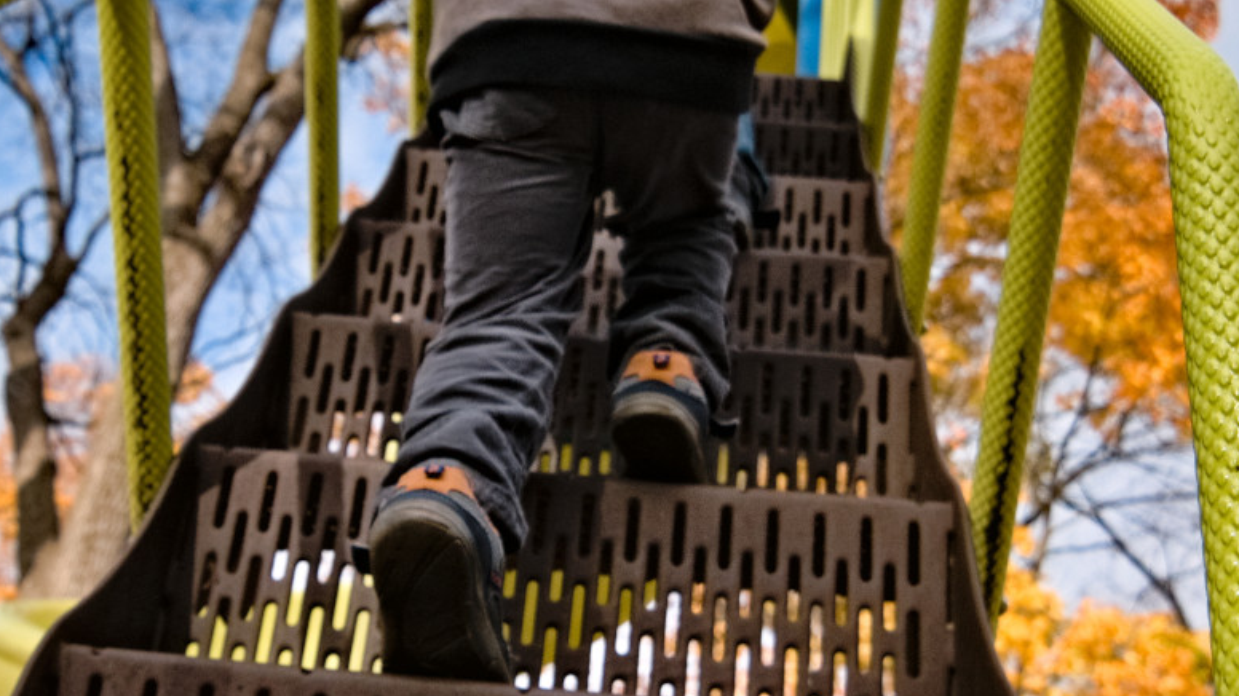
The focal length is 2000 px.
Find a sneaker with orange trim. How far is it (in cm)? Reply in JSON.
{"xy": [439, 578], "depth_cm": 124.7}
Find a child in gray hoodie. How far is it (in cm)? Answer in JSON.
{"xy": [589, 99], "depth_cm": 156.3}
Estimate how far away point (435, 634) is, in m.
1.258
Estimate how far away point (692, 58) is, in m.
1.546
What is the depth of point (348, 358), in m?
1.737
